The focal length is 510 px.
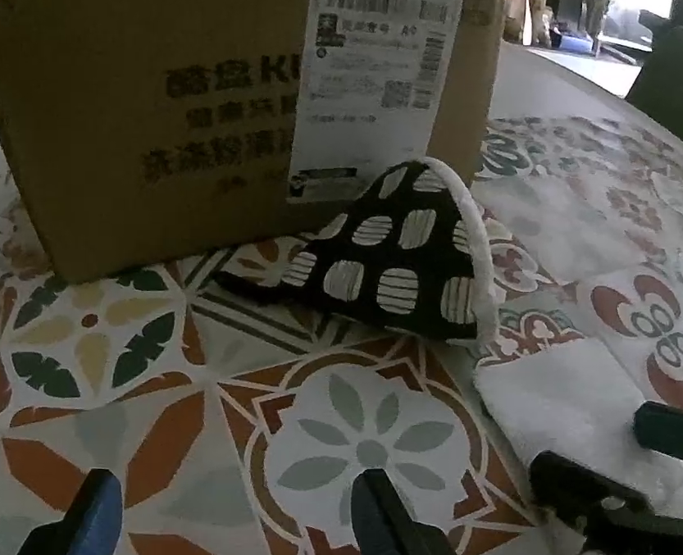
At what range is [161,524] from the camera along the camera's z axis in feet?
0.46

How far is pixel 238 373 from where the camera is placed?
0.19m

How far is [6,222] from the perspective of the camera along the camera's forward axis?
263 millimetres

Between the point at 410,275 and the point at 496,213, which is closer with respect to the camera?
the point at 410,275

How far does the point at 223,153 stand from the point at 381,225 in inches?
2.92

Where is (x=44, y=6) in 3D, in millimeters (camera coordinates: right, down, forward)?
(-96, -101, 137)

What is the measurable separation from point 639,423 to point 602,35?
120.27 inches

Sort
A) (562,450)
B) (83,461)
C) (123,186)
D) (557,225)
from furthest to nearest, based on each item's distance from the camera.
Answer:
(557,225) > (123,186) > (562,450) > (83,461)

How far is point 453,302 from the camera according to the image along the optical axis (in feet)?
0.56

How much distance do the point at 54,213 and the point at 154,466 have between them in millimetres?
118

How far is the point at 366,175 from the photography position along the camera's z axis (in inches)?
9.92

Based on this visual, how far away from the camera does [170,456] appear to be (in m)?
0.16

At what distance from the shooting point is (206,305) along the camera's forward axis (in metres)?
0.22

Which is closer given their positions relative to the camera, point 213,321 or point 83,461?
point 83,461

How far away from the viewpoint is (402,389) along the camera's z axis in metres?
0.19

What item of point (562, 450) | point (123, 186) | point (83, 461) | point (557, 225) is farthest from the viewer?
point (557, 225)

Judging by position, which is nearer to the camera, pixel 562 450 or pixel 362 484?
pixel 362 484

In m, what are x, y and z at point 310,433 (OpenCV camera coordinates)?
(-0.010, 0.055, 0.174)

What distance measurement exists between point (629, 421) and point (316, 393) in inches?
5.43

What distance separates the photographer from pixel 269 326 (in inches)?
8.34

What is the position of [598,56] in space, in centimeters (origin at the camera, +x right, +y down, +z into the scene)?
(149.3, -126.8, 239.1)

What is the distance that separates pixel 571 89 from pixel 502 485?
531 mm

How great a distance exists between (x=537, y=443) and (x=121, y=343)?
17.5 cm
